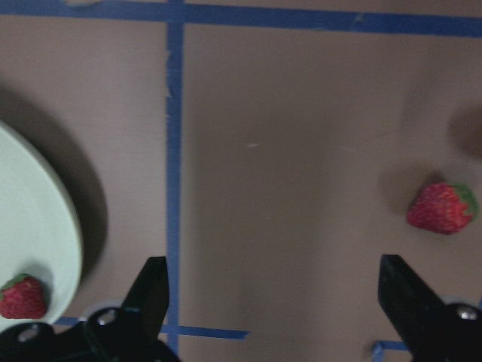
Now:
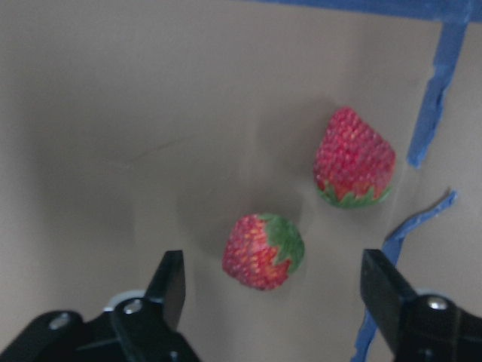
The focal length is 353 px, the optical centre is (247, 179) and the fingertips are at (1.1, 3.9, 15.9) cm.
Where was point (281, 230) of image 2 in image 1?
[468, 192]
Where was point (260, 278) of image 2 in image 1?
[450, 225]
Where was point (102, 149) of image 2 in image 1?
[338, 139]
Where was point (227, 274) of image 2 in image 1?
[409, 224]
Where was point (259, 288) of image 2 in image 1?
[445, 232]
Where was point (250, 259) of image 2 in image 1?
[446, 211]
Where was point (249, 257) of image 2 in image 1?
[445, 210]
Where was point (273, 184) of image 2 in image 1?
[451, 161]
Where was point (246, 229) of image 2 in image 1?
[440, 192]
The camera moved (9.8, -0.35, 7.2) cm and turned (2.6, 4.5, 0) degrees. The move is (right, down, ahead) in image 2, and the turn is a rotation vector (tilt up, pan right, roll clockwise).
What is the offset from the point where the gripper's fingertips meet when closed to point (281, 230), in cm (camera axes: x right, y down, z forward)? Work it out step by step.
Same point in image 1: (468, 192)
Lens distortion: small
Corrected for the turn = (468, 192) rotated by (-2.6, -4.5, 0) degrees = (432, 207)
Parallax in x = 432 − 281 = 151 px
Pixels from centre = 432 − 247 = 185 px
Depth = (focal length × move right − pixels from centre × move ahead) / parallax = (353 × 9.8 − 185 × 7.2) / 151 = (3459.4 − 1332) / 151 = 2127.4 / 151 = 14.1 cm
Right of the camera = (x − centre x) × depth / focal length = (281 − 247) × 14.1 / 353 = 1.4 cm
Down from the camera = (y − centre y) × depth / focal length = (230 − 179) × 14.1 / 353 = 2.0 cm
Offset = (right, down, depth) − fingertips = (1.4, 2.0, 14.1) − (1.1, 3.9, 15.9) = (0.3, -1.9, -1.8) cm
Is that point where the fingertips would close? no
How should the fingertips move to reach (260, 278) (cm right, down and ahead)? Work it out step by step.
Same point in image 1: (450, 225)
Lens distortion: small
Corrected for the turn = (450, 225) rotated by (-2.6, -4.5, 0) degrees = (416, 239)
Parallax in x = 416 − 260 = 156 px
Pixels from centre = 416 − 247 = 169 px
Depth = (focal length × move right − pixels from centre × move ahead) / parallax = (353 × 9.8 − 169 × 7.2) / 156 = (3459.4 − 1216.8) / 156 = 2242.6 / 156 = 14.4 cm
Right of the camera = (x − centre x) × depth / focal length = (260 − 247) × 14.4 / 353 = 0.5 cm
Down from the camera = (y − centre y) × depth / focal length = (278 − 179) × 14.4 / 353 = 4.0 cm
Offset = (right, down, depth) − fingertips = (0.5, 4.0, 14.4) − (1.1, 3.9, 15.9) = (-0.6, 0.1, -1.5) cm
Is that point where the fingertips would close? yes
